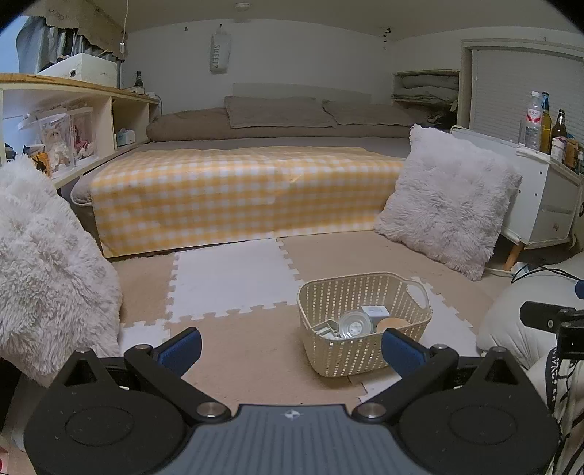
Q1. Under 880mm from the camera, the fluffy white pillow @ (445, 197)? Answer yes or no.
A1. Yes

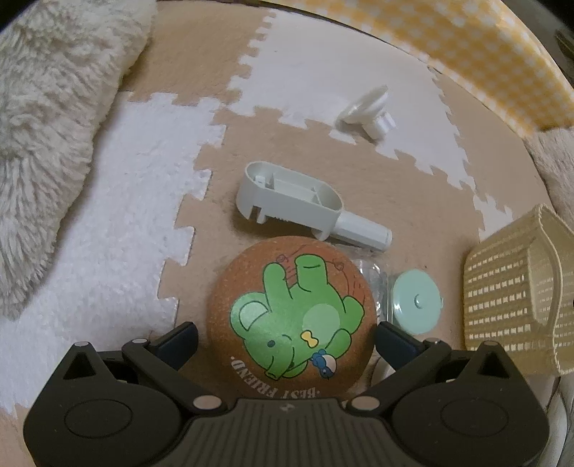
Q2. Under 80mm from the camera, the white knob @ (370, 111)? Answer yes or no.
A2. No

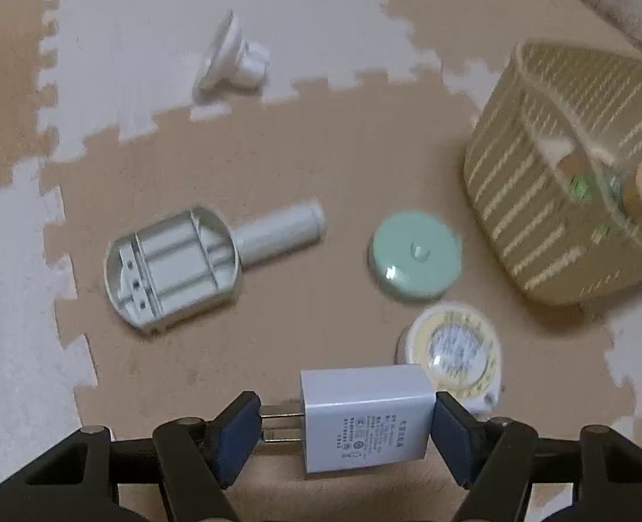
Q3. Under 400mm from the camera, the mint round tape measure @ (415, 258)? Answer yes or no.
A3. Yes

